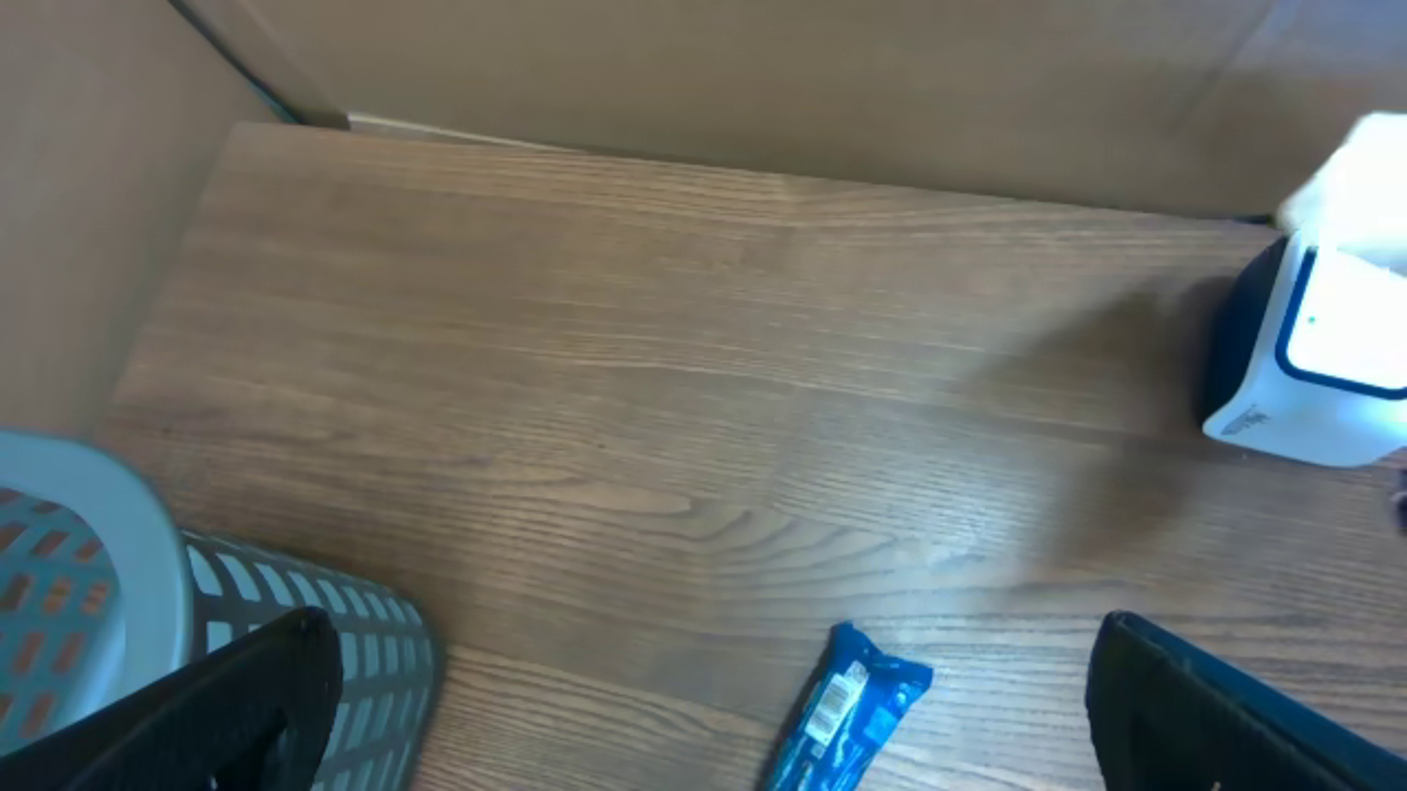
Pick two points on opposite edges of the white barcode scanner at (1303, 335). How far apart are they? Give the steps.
Real size ≈ 13.5 cm
Edges: (1303, 231), (1303, 460)
Size in pixels = 460 − 231 = 229 px
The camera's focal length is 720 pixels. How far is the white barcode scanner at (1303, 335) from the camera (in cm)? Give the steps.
Distance from the camera = focal length × real size ÷ size in pixels = 720 × 13.5 ÷ 229 = 42.4 cm
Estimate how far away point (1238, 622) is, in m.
0.416
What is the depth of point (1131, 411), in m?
0.460
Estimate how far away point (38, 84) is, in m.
0.509
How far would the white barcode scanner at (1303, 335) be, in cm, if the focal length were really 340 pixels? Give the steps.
Distance from the camera = focal length × real size ÷ size in pixels = 340 × 13.5 ÷ 229 = 20.0 cm
